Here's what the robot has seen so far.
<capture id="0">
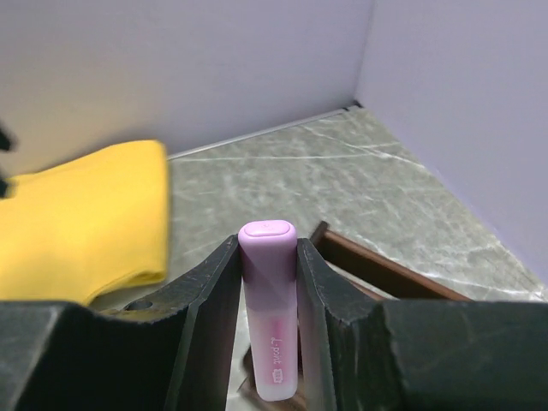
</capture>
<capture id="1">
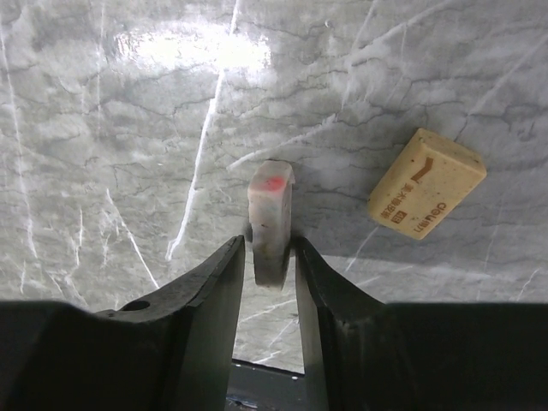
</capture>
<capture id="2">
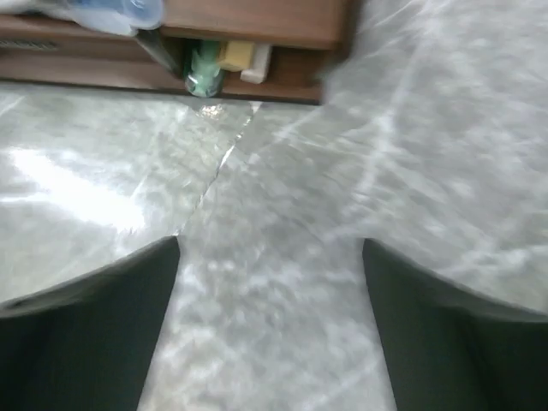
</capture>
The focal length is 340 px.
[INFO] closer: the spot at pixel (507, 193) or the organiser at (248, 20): The organiser at (248, 20)
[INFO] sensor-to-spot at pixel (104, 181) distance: 8 inches
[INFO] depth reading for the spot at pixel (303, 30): 5 inches
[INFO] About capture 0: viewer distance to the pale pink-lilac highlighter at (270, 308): 6 inches
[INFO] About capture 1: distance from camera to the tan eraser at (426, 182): 4 inches
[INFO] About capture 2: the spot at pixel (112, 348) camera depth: 4 inches
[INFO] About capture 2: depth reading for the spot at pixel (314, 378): 10 inches
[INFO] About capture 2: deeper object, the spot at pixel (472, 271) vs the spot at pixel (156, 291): The spot at pixel (472, 271)
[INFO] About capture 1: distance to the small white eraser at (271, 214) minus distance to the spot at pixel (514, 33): 1 inch
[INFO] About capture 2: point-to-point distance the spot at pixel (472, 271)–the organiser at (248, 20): 9 inches
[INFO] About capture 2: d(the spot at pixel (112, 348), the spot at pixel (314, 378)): 8 inches
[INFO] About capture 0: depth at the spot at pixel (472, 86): 17 inches
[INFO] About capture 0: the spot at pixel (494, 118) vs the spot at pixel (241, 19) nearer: The spot at pixel (494, 118)
